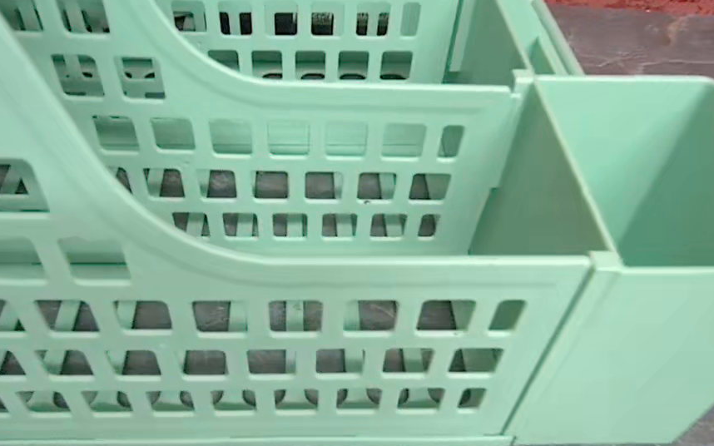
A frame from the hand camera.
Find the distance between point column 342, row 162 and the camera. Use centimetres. 21 cm.
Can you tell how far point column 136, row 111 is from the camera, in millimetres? 196 mm.
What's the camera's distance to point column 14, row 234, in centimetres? 13 cm.
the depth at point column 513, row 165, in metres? 0.21 m.
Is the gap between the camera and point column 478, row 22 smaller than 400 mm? Yes.
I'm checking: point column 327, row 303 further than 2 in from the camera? Yes.
